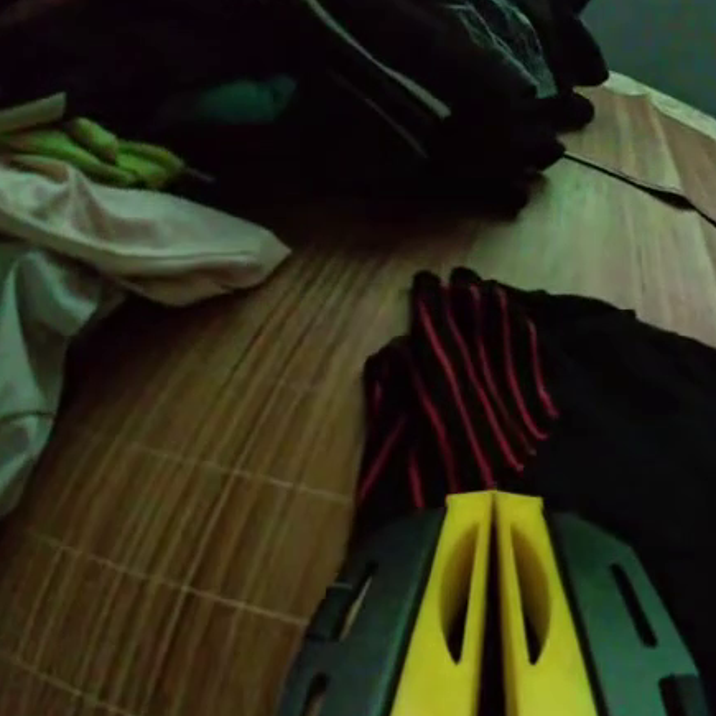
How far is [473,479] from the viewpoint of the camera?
8.60 inches

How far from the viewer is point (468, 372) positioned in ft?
0.860

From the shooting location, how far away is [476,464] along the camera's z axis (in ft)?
0.734

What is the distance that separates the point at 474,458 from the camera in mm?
227

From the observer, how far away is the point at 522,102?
446 mm
